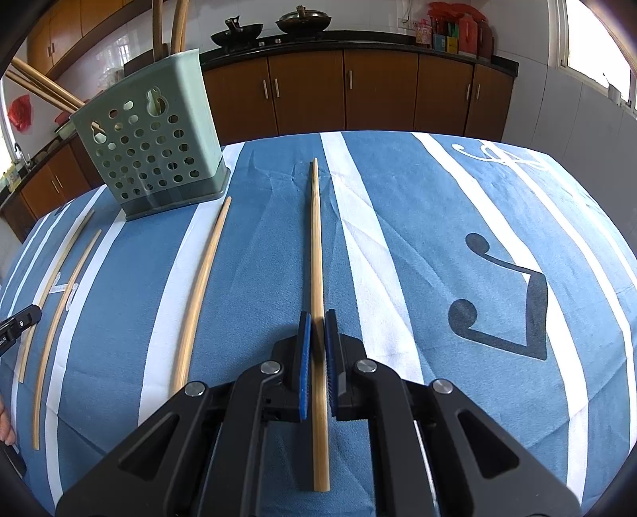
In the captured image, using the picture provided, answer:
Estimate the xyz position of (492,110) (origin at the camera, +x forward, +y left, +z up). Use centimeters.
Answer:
(111.0, -116.7, 99.5)

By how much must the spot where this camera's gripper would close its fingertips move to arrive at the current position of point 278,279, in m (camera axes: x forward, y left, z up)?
(0.027, 0.027, 0.023)

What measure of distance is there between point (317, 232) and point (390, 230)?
5.6 cm

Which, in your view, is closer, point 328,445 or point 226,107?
point 328,445

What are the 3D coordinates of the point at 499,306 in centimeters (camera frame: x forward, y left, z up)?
(12.9, -12.0, -3.2)

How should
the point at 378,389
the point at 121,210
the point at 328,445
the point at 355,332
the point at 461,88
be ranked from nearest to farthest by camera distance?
the point at 378,389
the point at 328,445
the point at 355,332
the point at 121,210
the point at 461,88

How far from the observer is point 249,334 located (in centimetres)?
13.2

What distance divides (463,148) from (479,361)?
302mm

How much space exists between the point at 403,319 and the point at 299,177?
168 mm

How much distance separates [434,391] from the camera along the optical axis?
63 millimetres

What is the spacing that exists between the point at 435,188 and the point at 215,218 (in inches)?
8.26

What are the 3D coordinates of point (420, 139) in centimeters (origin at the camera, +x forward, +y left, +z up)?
(29.4, -14.3, 16.6)

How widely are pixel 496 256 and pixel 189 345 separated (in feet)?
0.73

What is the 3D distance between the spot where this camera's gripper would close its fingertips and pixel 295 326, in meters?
0.01

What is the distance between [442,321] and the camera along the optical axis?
0.421 ft

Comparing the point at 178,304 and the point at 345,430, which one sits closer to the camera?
the point at 345,430

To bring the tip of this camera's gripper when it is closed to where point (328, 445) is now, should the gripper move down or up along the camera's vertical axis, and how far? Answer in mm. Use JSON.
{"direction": "down", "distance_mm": 51}

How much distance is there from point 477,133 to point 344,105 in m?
0.95

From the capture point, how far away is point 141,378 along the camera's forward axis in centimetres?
11.1

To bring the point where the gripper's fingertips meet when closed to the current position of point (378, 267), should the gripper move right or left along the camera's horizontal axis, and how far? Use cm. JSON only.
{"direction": "right", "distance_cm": 3.8}

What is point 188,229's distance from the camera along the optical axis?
0.20 metres

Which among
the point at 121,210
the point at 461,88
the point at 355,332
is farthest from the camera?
the point at 461,88

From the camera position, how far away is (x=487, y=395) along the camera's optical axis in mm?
95

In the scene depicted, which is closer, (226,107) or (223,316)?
(223,316)

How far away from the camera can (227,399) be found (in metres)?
0.07

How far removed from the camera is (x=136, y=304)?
0.485ft

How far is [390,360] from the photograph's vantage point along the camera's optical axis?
0.385 feet
